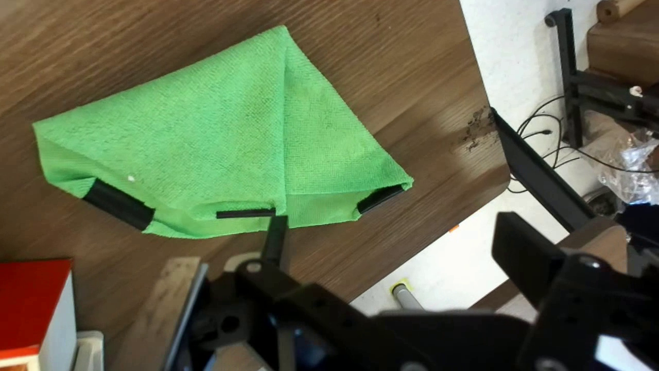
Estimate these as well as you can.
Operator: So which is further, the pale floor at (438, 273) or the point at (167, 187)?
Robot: Looks like the pale floor at (438, 273).
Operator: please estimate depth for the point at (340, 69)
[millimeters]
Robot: Close to 303mm.
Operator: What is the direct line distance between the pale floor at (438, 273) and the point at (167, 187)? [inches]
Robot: I get 54.2in.
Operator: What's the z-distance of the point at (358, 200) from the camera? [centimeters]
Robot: About 36.6cm.
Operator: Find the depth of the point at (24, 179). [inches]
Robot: About 10.3in from the camera.
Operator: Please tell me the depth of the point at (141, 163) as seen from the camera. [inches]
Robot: 11.1in from the camera.
